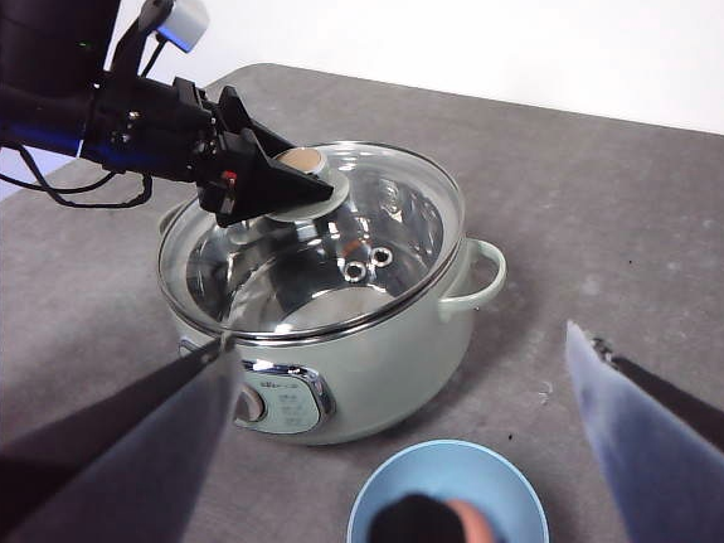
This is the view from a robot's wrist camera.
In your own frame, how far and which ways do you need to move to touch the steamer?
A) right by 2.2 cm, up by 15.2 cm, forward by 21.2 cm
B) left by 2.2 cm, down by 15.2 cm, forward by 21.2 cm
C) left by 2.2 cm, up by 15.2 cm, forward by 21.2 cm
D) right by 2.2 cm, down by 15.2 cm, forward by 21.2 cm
B)

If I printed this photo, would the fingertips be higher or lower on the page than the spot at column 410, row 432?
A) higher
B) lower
A)

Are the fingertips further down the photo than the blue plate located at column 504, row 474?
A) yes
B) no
B)

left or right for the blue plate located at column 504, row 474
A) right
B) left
A)

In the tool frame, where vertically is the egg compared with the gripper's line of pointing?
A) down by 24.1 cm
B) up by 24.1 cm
A)

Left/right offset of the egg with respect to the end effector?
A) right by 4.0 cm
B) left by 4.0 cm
A)

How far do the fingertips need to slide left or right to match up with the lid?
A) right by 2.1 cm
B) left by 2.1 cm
B)

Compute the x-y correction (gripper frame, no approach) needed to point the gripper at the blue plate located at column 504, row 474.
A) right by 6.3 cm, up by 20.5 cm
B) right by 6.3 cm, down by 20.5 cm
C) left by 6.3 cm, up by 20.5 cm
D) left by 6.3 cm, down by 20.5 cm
B)

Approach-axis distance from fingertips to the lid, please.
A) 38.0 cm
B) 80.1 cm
A)

